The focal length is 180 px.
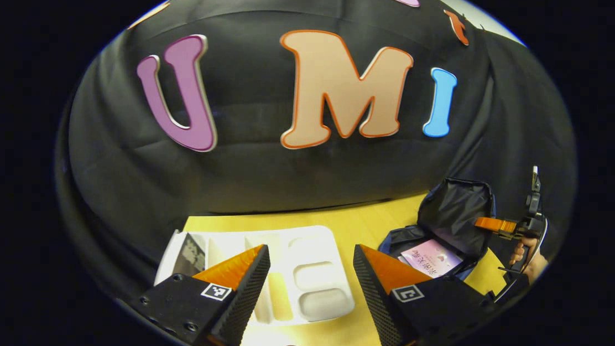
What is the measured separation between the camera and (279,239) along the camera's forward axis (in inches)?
14.10

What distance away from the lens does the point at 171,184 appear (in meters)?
0.426

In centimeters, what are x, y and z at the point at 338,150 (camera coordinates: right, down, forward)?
(8.4, -6.8, 46.6)

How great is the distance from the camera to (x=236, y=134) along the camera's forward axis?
38.3cm

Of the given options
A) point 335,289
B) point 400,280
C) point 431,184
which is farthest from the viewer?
point 431,184

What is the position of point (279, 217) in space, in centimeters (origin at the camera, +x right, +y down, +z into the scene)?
(-10.3, 18.0, 61.1)

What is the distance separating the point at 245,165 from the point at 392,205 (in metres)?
0.602

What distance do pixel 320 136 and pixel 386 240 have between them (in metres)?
0.366

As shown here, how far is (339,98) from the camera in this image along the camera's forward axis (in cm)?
37.0

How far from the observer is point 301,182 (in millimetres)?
510

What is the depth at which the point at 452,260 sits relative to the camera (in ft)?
1.112

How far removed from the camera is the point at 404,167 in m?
0.558

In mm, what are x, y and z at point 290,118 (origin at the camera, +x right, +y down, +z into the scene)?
(-39, -142, 386)

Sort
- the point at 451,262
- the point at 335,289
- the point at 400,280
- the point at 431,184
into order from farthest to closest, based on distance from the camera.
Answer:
the point at 431,184, the point at 451,262, the point at 335,289, the point at 400,280

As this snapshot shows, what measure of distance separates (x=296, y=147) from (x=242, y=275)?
0.374 metres

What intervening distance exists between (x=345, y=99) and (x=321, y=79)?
0.079 meters

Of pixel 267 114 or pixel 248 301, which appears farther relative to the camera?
pixel 267 114

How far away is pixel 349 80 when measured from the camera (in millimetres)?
346

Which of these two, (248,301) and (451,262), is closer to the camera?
(248,301)

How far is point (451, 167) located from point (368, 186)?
0.505 meters

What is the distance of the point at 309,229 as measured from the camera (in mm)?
340

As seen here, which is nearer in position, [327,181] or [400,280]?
[400,280]

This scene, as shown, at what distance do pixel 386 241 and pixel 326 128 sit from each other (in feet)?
1.249
